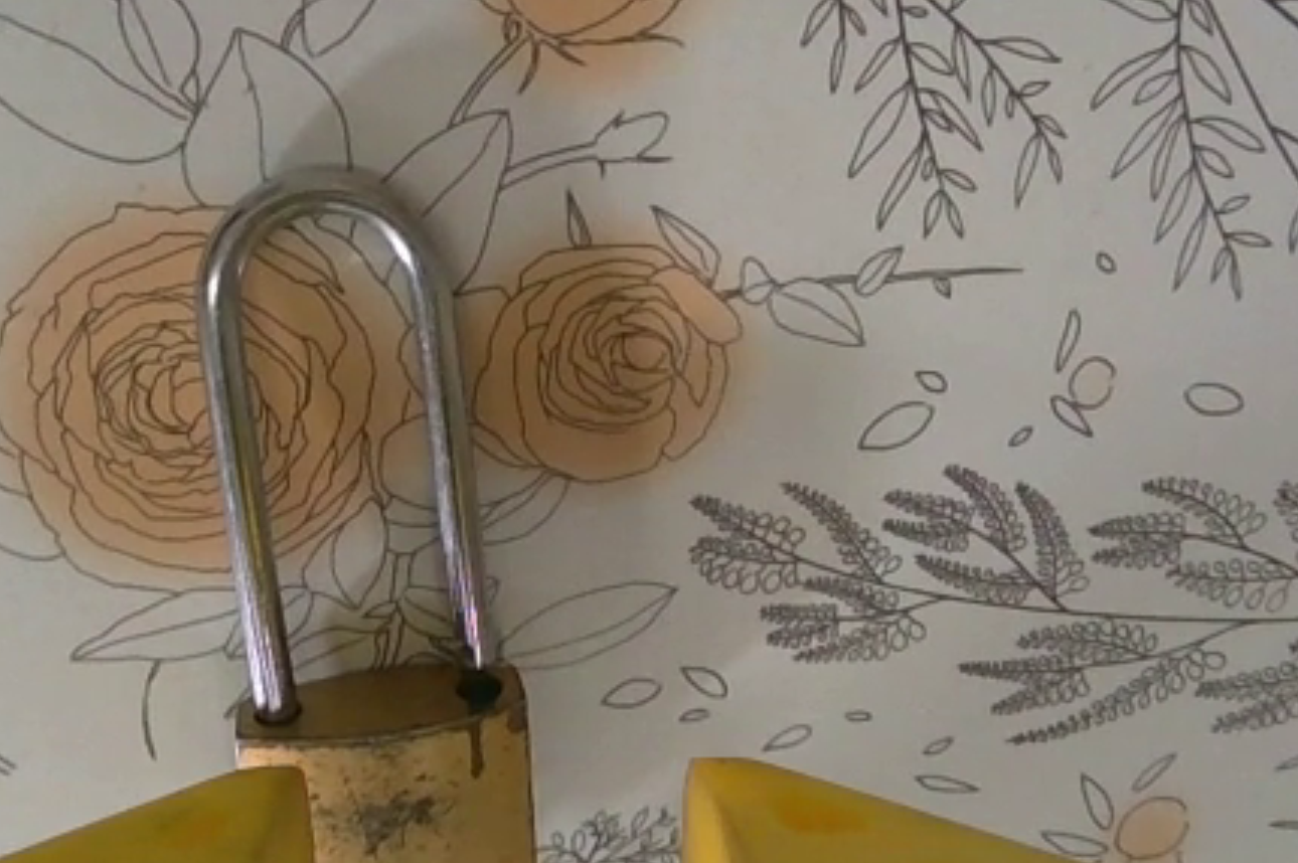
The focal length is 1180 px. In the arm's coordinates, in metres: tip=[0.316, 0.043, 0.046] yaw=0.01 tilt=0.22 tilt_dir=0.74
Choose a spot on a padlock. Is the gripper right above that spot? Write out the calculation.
Padlock: at (393, 807)
Spot straight below the gripper: (440, 608)
Offset right in the picture ≈ -0.007 m
Offset up in the picture ≈ -0.016 m
Picture right, in the arm's axes = (cos(yaw), sin(yaw)) = (cos(0.01), sin(0.01)) = (1.000, 0.010)
Picture up, in the arm's axes = (-sin(yaw), cos(yaw)) = (-0.010, 1.000)
Move = offset right · picture right + offset up · picture up = -0.007 · (1.000, 0.010) + (-0.016) · (-0.010, 1.000) = (-0.007, -0.016) m
Goal = tip + move = (0.316, 0.043) + (-0.007, -0.016) = (0.309, 0.027) m
Length of the move = √((-0.007)² + (-0.016)²) = 0.017 m
Lined up (within 0.02 m)? 0.017 < 0.02, so yes
